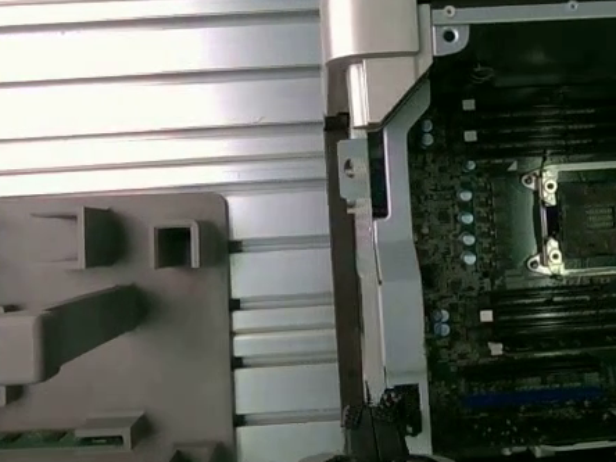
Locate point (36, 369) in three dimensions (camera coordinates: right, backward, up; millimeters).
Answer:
(-115, -241, -59)

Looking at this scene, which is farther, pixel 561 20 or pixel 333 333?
pixel 333 333

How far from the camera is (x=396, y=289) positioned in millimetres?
211

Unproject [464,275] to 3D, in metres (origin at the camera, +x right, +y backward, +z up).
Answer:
(0.103, -0.360, -0.029)

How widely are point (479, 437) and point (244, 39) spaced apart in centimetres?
29.6

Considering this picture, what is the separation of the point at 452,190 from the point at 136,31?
0.245m

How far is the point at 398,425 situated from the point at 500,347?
0.704 feet

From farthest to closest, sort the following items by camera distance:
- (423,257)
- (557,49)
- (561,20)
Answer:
(423,257) > (557,49) > (561,20)

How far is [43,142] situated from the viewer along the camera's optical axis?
389 mm

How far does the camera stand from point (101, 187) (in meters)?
0.387

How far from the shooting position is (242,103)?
38.3cm

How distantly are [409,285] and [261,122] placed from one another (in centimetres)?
21.0

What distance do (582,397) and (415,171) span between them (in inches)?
7.11

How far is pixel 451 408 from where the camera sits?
35.7 cm

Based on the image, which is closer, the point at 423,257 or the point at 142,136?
the point at 423,257

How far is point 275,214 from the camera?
0.384 m

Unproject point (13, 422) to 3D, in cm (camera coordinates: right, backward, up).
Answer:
(-19.8, -38.3, -12.9)

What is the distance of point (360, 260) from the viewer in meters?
0.323

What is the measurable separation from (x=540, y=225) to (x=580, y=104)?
0.086 metres

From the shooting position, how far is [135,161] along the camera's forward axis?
15.22 inches

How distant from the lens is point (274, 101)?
0.382 m

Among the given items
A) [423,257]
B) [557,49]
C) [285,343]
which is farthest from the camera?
[285,343]

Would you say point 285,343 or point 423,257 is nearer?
point 423,257
